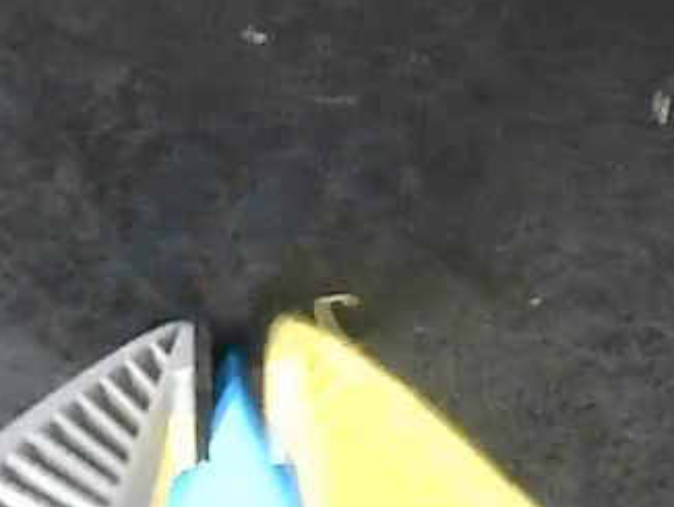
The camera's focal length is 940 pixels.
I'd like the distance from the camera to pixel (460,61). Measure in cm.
10.9
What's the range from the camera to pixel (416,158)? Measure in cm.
11.5
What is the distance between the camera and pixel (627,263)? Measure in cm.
12.7
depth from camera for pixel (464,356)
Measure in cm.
13.1
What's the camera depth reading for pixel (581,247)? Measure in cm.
12.5
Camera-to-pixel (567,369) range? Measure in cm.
13.5
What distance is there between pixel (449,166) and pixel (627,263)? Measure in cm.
2.9
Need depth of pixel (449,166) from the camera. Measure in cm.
11.6
